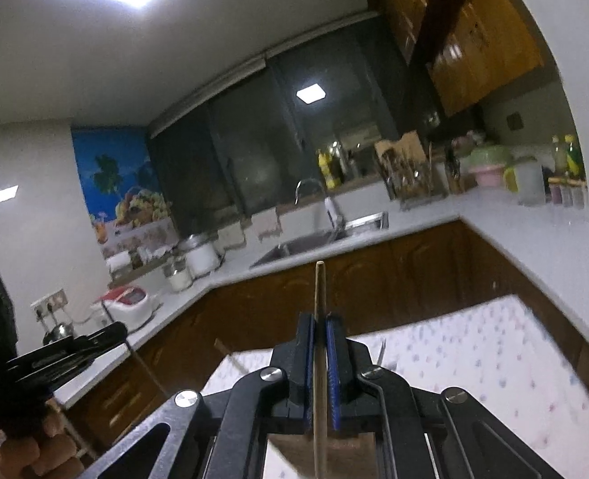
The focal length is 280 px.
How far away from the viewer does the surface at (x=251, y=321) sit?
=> 63.3 in
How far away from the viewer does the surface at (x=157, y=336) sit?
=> 45.8 in
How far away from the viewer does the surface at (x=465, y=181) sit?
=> 54.5 in
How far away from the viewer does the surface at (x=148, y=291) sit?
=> 68.4 in
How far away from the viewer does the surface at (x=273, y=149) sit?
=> 80.9 in
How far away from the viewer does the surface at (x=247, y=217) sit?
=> 82.5 in
